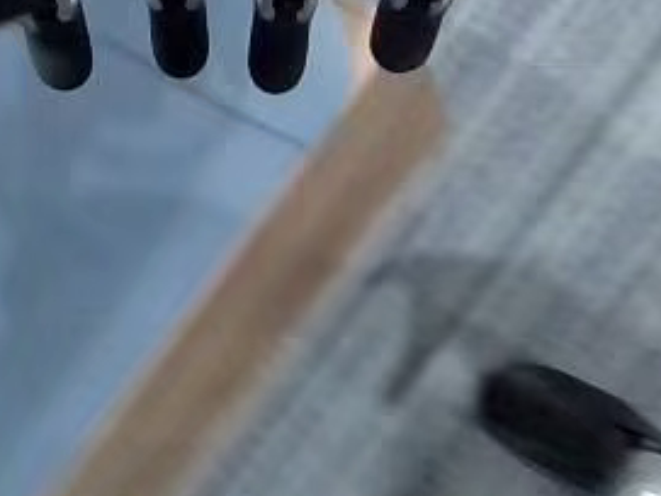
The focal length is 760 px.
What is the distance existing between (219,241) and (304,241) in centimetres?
11.5

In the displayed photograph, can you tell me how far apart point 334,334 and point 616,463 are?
0.703 feet

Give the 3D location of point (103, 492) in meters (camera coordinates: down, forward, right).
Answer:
(0.189, 0.591, -0.176)

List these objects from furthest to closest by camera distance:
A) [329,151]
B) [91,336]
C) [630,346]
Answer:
[630,346] → [329,151] → [91,336]

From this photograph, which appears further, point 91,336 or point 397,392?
point 397,392

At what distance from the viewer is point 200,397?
617 mm

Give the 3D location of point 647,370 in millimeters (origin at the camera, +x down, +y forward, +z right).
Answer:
(82, 587, 212)

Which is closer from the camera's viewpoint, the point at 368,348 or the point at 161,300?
the point at 161,300

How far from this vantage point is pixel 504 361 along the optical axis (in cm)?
61.6

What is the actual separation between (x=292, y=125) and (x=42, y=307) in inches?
7.28

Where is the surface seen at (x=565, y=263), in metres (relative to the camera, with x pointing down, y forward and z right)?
(0.009, 0.611, 0.168)

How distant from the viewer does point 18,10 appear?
0.210 ft

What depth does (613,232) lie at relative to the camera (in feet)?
1.982

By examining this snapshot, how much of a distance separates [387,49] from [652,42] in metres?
0.504

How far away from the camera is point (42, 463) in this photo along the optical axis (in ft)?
1.612

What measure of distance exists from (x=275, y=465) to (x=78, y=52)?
0.549 metres

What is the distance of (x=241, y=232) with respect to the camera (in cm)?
49.1

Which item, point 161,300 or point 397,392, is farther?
point 397,392

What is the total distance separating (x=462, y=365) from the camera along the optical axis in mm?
624

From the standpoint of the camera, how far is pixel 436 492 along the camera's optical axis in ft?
2.028

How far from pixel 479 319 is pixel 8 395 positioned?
1.194ft

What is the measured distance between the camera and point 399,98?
1.817ft

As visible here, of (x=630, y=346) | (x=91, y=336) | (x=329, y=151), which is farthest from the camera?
(x=630, y=346)
